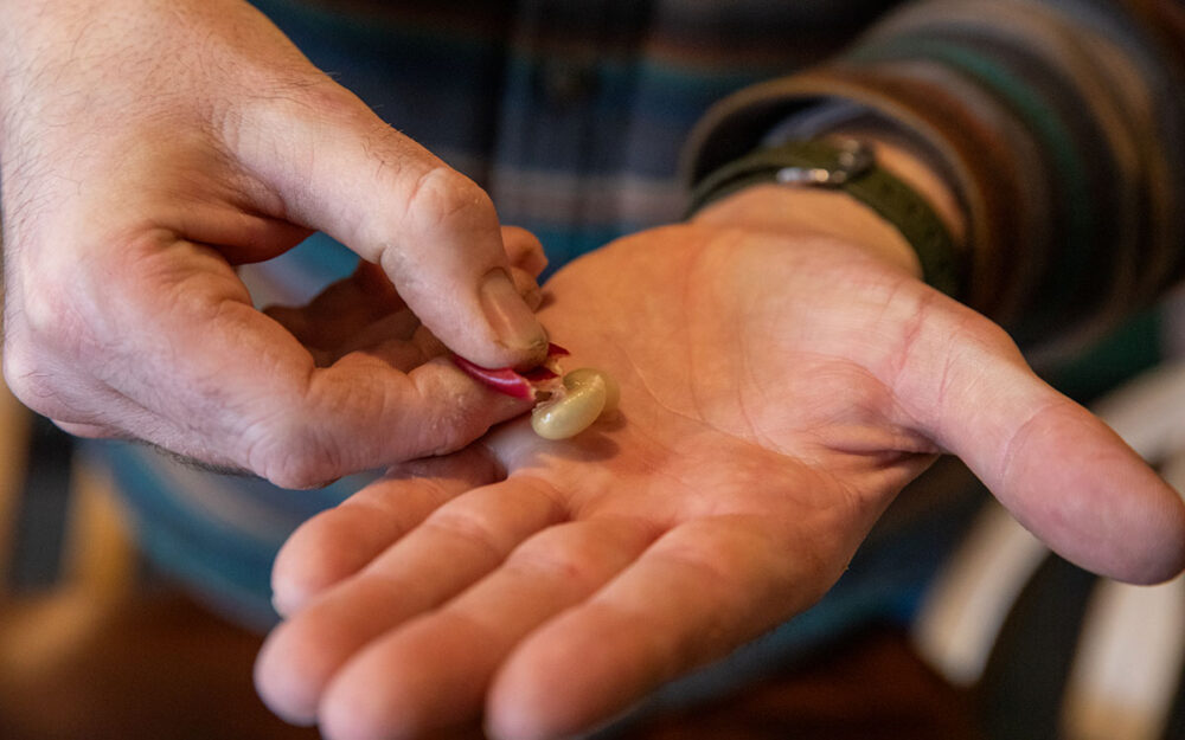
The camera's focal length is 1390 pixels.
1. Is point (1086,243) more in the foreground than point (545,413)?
nope
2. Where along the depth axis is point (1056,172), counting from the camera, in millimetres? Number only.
363
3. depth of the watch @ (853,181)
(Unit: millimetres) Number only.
350
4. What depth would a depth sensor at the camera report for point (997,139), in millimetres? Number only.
356
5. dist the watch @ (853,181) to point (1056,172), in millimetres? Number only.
57
